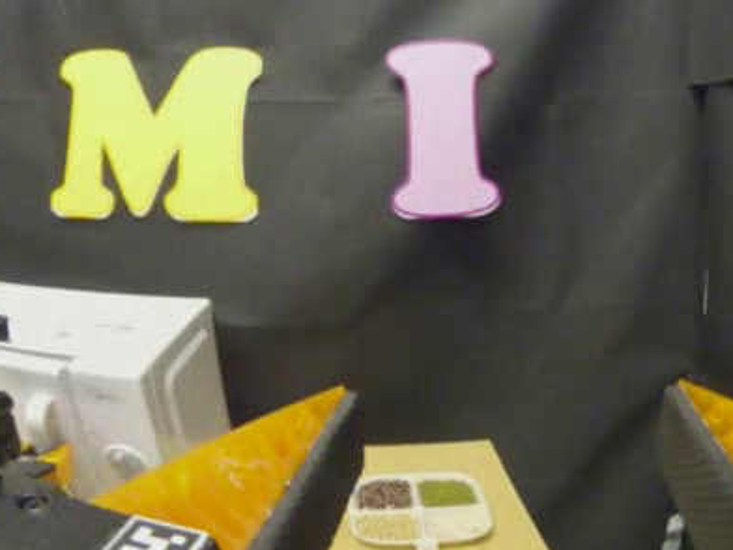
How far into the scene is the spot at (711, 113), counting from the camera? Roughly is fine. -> 82 cm, roughly.
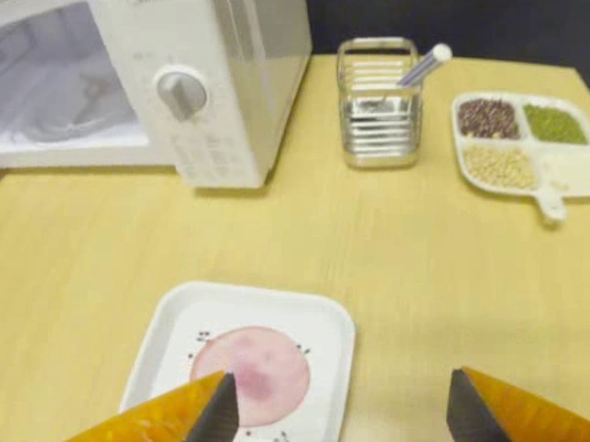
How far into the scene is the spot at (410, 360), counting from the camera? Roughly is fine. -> 27 cm, roughly.
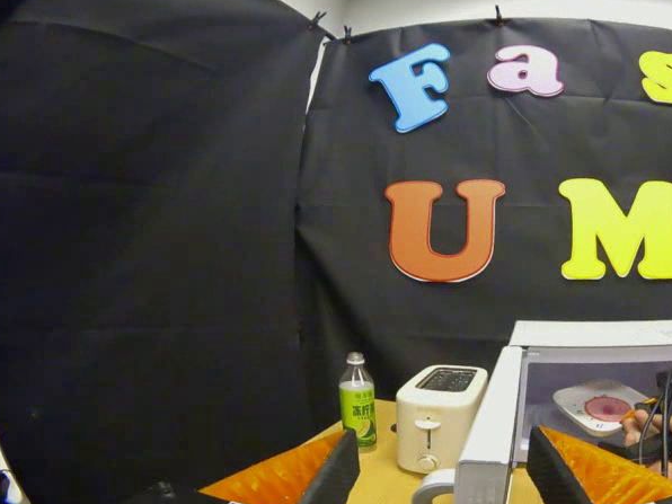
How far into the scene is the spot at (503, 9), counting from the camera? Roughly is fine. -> 90 cm, roughly.
